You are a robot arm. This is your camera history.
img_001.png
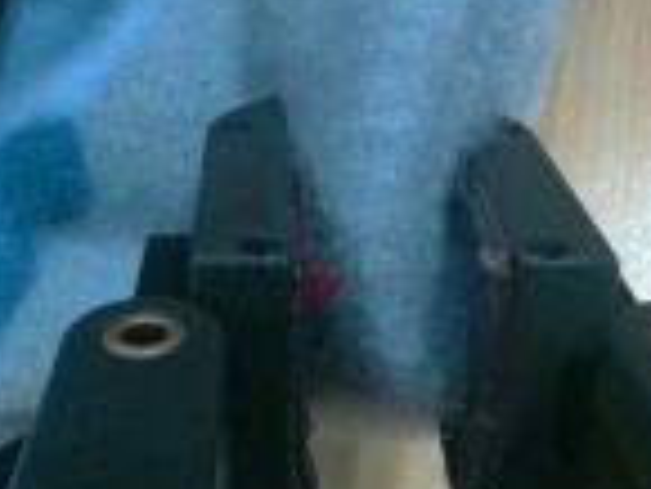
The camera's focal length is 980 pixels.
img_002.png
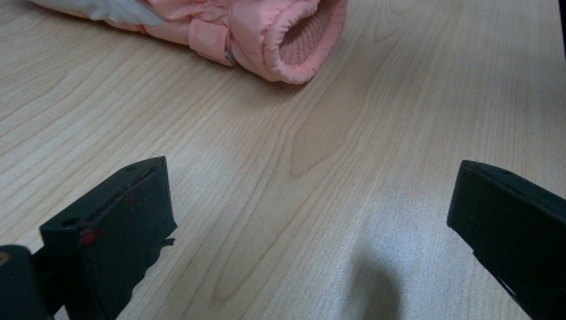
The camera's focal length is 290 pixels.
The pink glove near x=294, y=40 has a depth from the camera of 157 millimeters.
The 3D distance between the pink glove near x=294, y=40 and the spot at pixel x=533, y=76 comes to 169 millimeters.
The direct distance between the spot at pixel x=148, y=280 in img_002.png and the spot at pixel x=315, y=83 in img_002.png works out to 128 millimeters.
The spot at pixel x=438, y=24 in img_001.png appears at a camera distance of 92 millimeters.
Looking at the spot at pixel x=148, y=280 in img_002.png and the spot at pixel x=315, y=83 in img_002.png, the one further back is the spot at pixel x=315, y=83 in img_002.png.
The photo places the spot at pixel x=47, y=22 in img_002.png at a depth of 174 millimeters.
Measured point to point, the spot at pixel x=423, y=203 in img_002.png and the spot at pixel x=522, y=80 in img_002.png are 137 millimeters apart.
